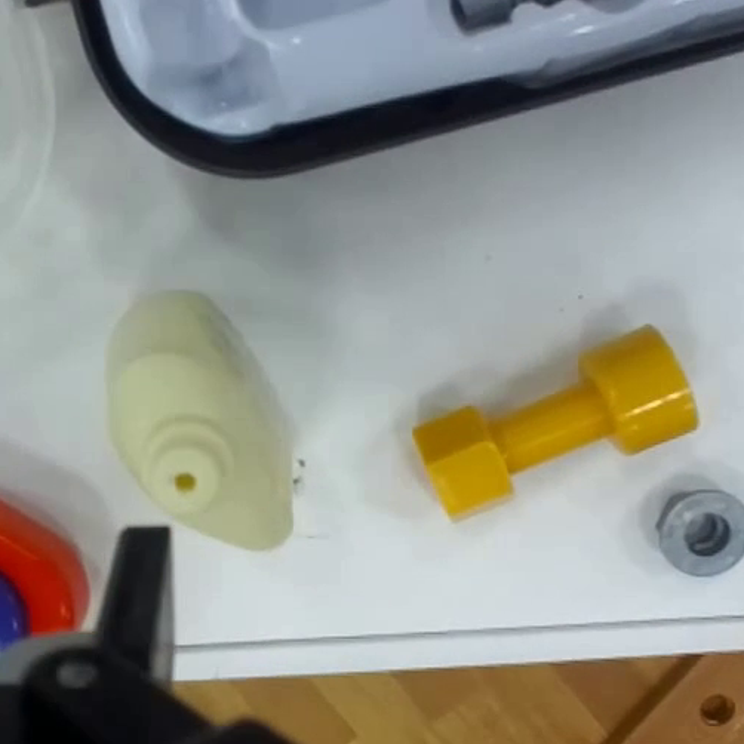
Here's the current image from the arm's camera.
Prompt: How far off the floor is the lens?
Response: About 391 mm.

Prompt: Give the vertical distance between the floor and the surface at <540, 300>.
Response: About 106 mm.

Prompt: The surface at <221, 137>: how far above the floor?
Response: About 150 mm.

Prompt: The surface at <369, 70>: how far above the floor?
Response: About 157 mm.

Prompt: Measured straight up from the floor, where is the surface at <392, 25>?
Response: About 156 mm.

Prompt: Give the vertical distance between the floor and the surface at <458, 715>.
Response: About 0 mm.

